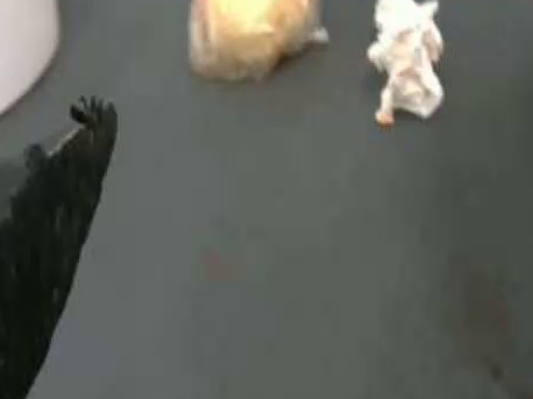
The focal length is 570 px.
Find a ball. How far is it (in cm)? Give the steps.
Pixel: (251, 6)
Edge pixels: (190, 7), (319, 2)
Size in the image = √((319 − 190)² + (7 − 2)²) = 129 px
Real size ≈ 8.6 cm
Distance = focal length × real size ÷ size in the image = 570 × 8.6 ÷ 129 = 38.0 cm
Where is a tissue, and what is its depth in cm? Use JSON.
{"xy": [409, 52], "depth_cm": 31.9}
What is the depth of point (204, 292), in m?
0.268
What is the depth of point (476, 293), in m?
0.255
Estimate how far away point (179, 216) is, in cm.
30.2
